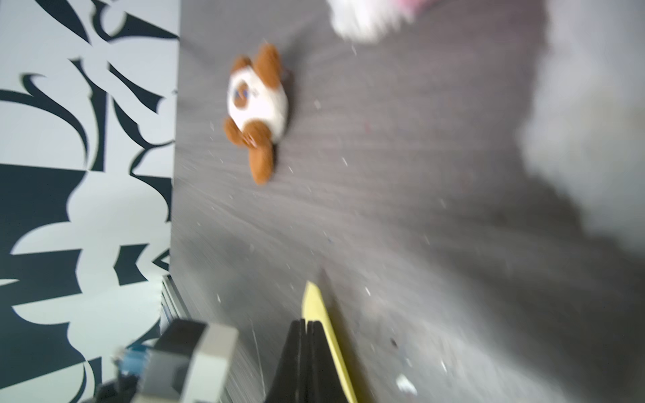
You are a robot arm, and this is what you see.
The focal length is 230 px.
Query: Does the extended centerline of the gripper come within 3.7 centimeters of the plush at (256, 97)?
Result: No
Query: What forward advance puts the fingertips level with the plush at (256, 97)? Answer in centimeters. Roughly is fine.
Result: 15 centimeters
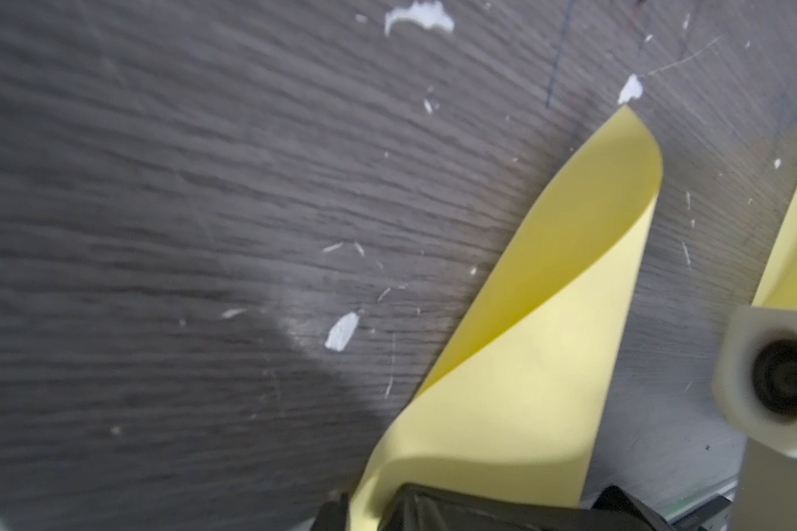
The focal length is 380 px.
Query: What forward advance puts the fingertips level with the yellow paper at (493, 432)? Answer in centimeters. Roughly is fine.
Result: 2 centimeters
